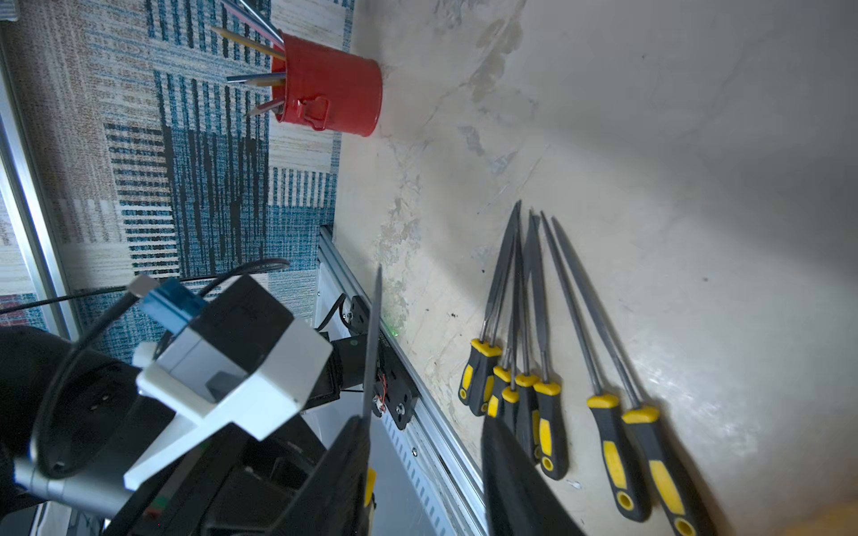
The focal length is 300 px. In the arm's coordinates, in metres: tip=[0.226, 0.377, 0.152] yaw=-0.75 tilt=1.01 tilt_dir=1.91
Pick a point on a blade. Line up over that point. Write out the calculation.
Blade: at (505, 255)
Where the gripper would land: (626, 351)
Error right in the image ~ -0.089 m
Error up in the image ~ 0.051 m
Image right, in the arm's axes = (cos(yaw), sin(yaw)) = (cos(-0.75), sin(-0.75)) = (0.732, -0.682)
Image up, in the arm's axes = (-sin(yaw), cos(yaw)) = (0.682, 0.732)
Move = error right * image right + error up * image up = -0.089 * (0.732, -0.682) + 0.051 * (0.682, 0.732) = (-0.030, 0.098) m
Goal = tip + move = (0.226, 0.377) + (-0.030, 0.098) = (0.196, 0.475) m
Distance to move = sqrt((-0.030)**2 + 0.098**2) = 0.102 m
Lined up before the move (within 0.02 m)? 0.102 >= 0.02, so no
